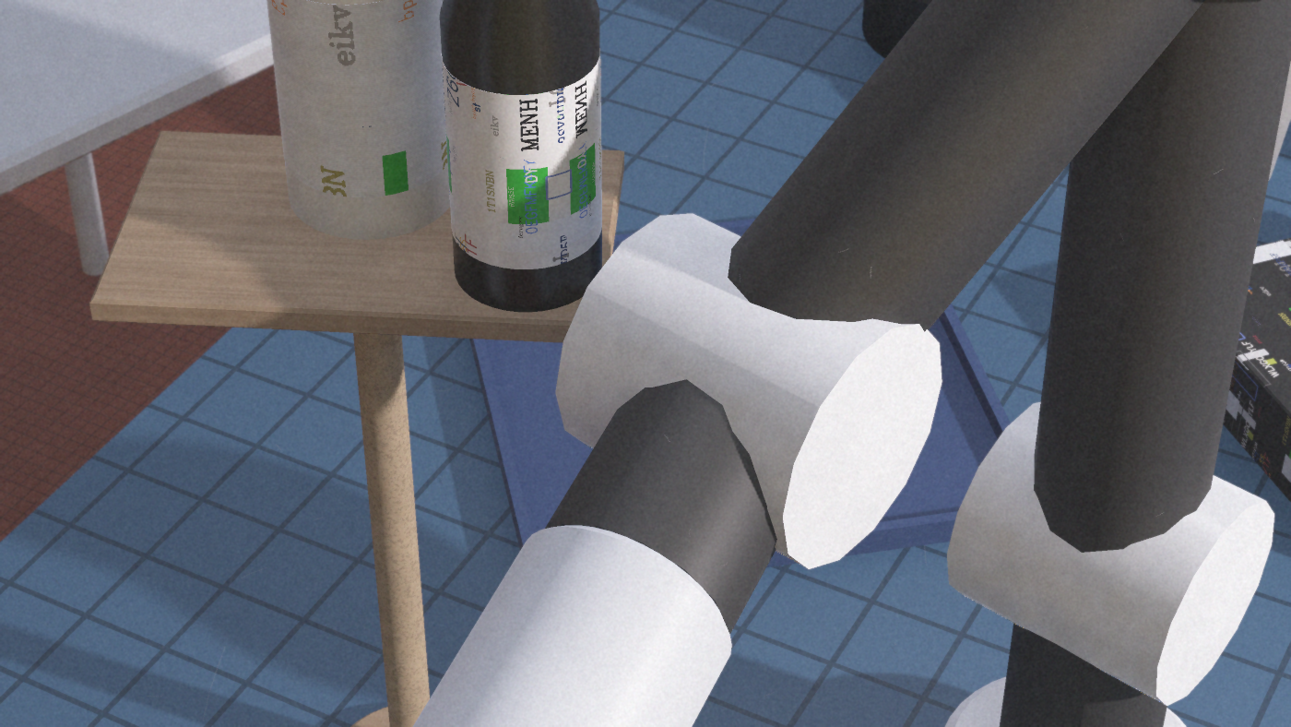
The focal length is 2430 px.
- Give me the depth of the spot at <364, 154>. Round it. Say it as you would aloud.
- Sixty-nine centimetres
- Compute the depth of the spot at <540, 352> in camera coordinates. Round it. Say it as you would aloud.
- One hundred five centimetres
- I'd like the distance from the camera to the spot at <426, 344>. Round it. Say it as you would aloud.
- One hundred six centimetres
- Please report the distance between the lens and the spot at <1249, 300>. Round it. Say it as you would aloud.
- One hundred two centimetres
- Calculate the distance from the spot at <1167, 177> to the spot at <426, 344>. Round it. Say it as you would aloud.
- Forty-eight centimetres
- Tell me how far into the scene the spot at <1153, 703> sits, measured from the camera. Round it. Say it as you would aloud.
- Seventy-eight centimetres
- In terms of distance to the camera, which is greater: the spot at <916, 7> or the spot at <1167, 177>?
- The spot at <916, 7>
